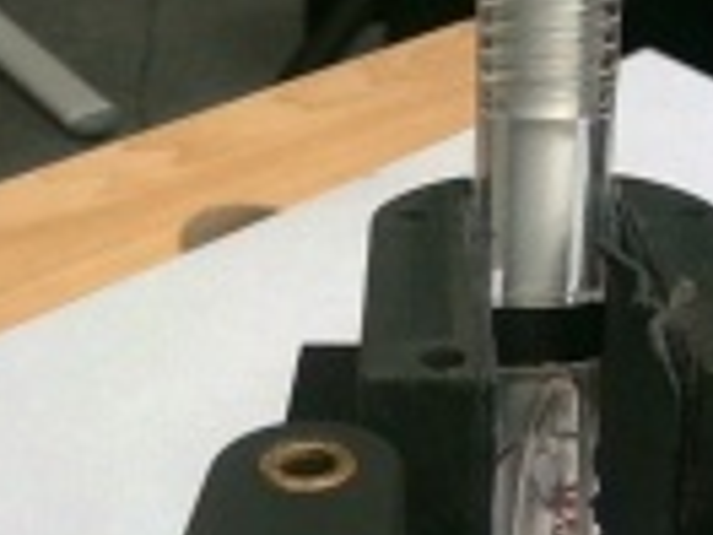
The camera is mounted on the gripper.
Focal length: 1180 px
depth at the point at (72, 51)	1.79m
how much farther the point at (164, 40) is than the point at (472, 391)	1.77m
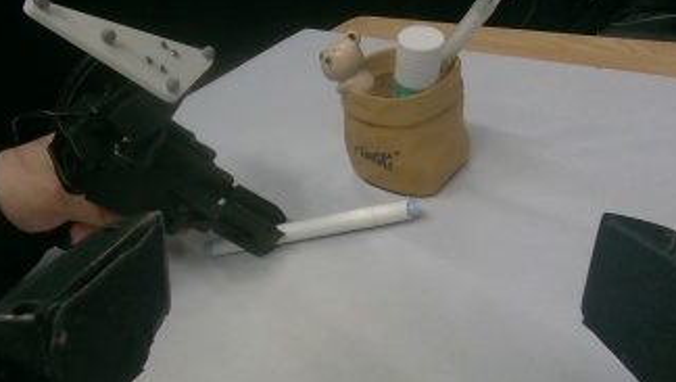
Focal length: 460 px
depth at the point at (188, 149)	0.29m
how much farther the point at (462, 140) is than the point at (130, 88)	0.07m
